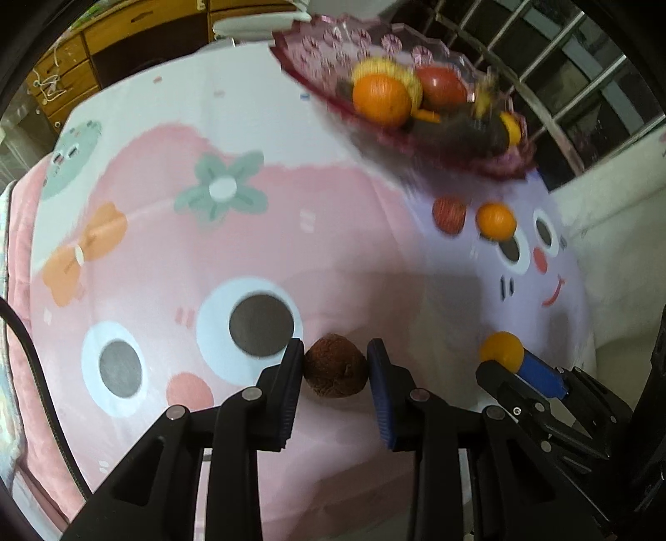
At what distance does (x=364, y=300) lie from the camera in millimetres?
173

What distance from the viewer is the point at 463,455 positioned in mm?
141

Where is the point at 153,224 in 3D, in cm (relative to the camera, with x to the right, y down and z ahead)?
(-13.1, -4.3, 15.3)

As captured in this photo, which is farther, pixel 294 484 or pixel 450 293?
pixel 450 293

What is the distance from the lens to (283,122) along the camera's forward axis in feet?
0.64

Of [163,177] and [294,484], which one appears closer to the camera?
[294,484]

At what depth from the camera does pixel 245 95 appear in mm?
197

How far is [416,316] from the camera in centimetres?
17.8

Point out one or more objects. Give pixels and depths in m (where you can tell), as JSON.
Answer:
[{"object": "white wall ledge", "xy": [616, 196]}, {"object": "metal window grille", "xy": [554, 54]}, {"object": "brown rough-skinned fruit", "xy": [336, 367], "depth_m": 0.107}]

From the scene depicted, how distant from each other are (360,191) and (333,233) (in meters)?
0.04

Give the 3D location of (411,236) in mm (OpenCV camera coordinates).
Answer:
(63, -36, 193)

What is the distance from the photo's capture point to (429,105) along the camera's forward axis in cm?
20.3

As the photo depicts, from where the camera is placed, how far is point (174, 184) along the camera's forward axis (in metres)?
0.16

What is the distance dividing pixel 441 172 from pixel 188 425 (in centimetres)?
27.0

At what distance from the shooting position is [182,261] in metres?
0.15

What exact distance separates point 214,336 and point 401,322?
0.414ft

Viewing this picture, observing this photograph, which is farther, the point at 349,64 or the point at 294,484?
the point at 349,64

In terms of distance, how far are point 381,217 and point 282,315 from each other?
104mm
